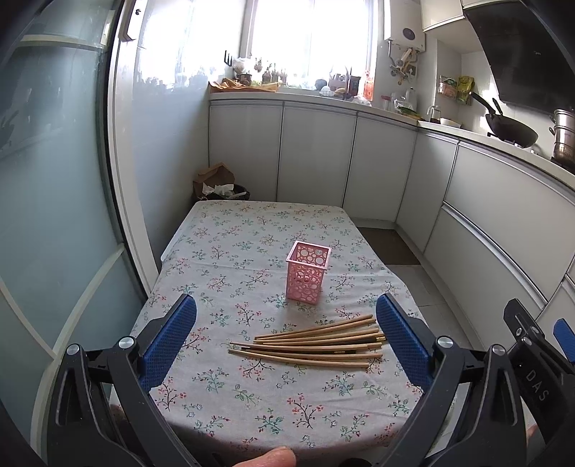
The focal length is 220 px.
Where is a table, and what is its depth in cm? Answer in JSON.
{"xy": [223, 259], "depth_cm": 52.1}
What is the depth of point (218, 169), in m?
0.996
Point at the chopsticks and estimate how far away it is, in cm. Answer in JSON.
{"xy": [316, 345], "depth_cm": 34.2}
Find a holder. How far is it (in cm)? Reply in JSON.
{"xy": [308, 275], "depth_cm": 39.2}
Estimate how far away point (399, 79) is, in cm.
123.7
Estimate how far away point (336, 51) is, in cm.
125.6
